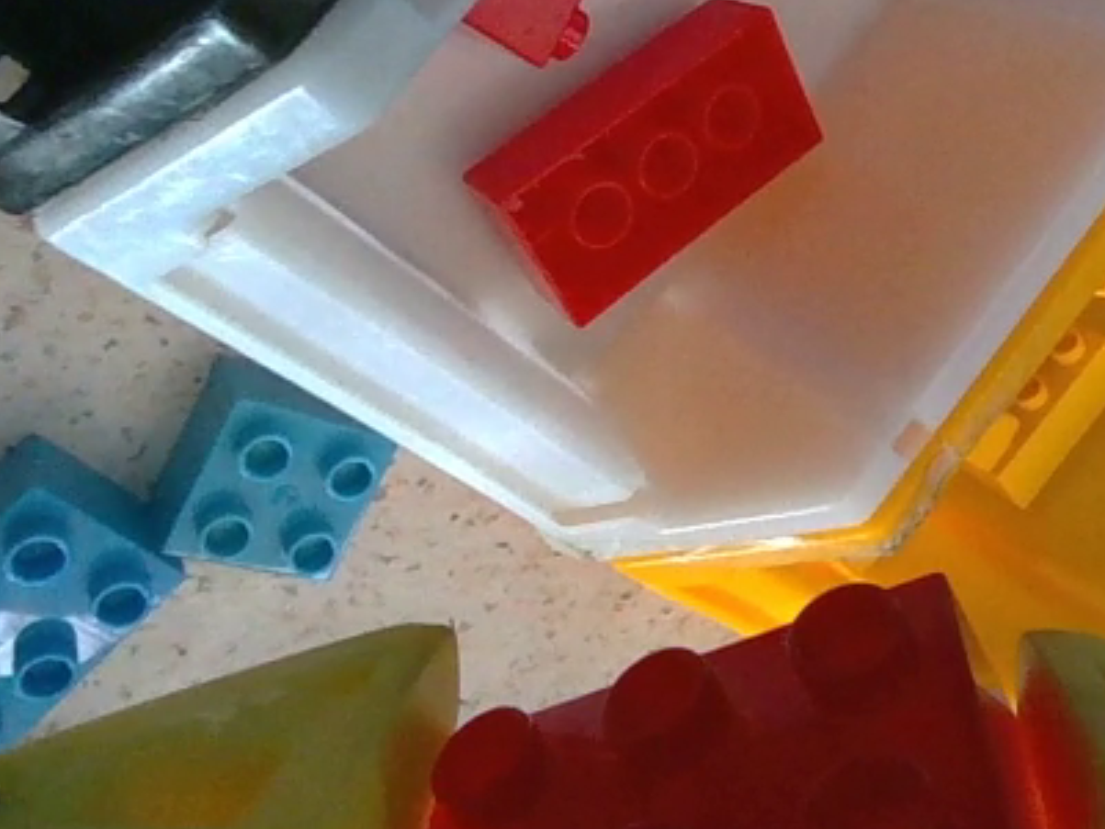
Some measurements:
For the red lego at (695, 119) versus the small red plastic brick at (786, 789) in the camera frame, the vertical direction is up.
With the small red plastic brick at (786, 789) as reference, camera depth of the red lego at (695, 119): farther.
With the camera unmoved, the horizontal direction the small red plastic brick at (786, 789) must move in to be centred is left.
